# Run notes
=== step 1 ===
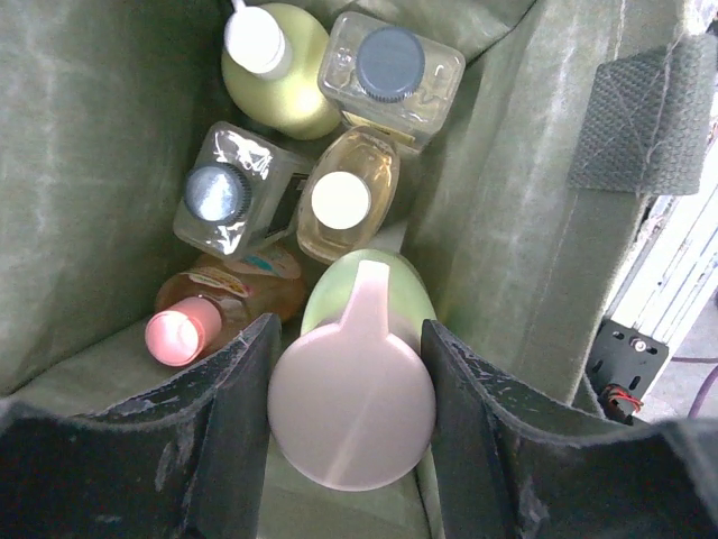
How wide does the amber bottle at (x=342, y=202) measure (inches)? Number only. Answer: 2
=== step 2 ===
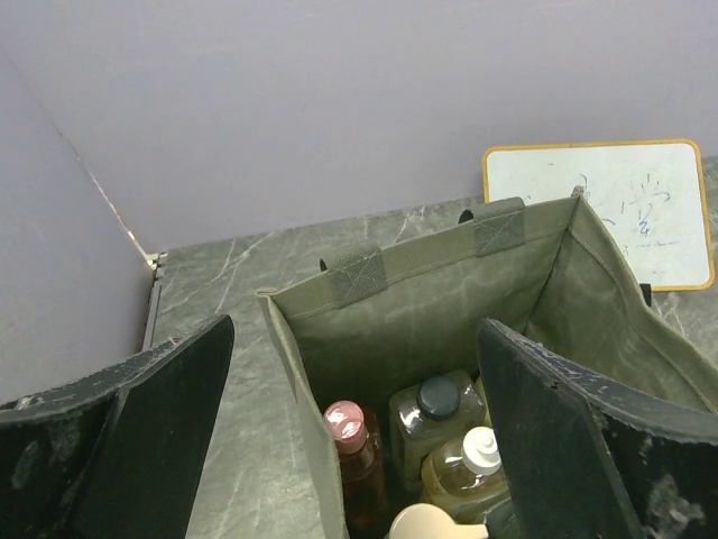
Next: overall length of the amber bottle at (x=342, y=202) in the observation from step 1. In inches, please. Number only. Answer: 4
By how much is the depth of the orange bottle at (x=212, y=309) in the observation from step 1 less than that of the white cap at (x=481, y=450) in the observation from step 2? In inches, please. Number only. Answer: 3
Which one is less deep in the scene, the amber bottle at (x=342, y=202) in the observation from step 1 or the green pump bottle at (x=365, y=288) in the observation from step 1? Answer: green pump bottle
